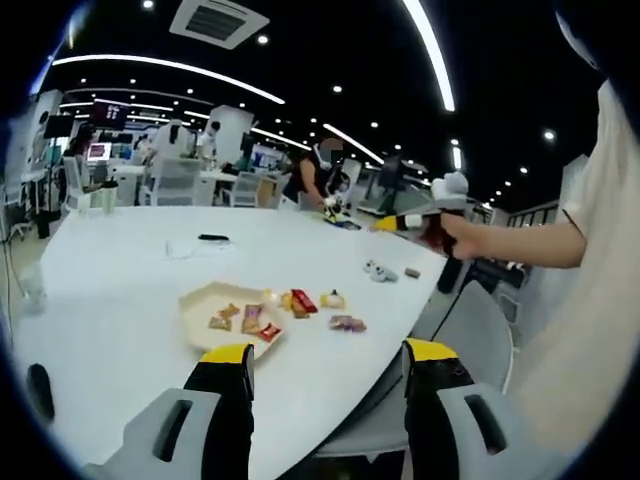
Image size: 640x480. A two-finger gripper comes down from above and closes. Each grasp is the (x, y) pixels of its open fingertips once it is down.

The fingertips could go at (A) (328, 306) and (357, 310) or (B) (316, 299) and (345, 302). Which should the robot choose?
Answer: B

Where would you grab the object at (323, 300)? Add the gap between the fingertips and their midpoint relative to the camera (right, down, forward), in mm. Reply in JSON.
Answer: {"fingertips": [[326, 293], [340, 310]], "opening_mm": 79, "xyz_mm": [24, 151, 555]}

